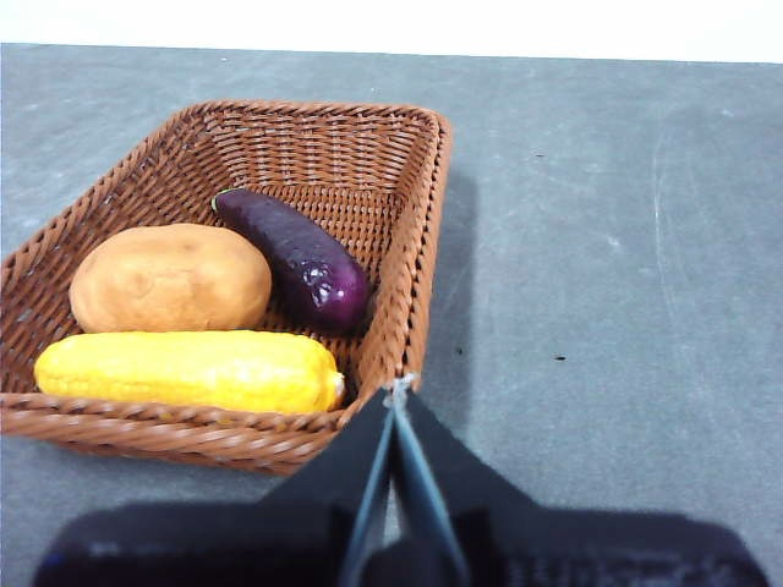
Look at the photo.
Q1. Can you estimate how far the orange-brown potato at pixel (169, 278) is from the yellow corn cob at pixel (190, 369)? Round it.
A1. 2 inches

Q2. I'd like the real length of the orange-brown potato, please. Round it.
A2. 3 inches

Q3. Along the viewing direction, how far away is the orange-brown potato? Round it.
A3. 9 inches

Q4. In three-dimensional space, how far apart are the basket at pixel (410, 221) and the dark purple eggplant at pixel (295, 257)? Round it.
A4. 3 inches

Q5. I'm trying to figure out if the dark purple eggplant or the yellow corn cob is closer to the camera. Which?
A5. the yellow corn cob

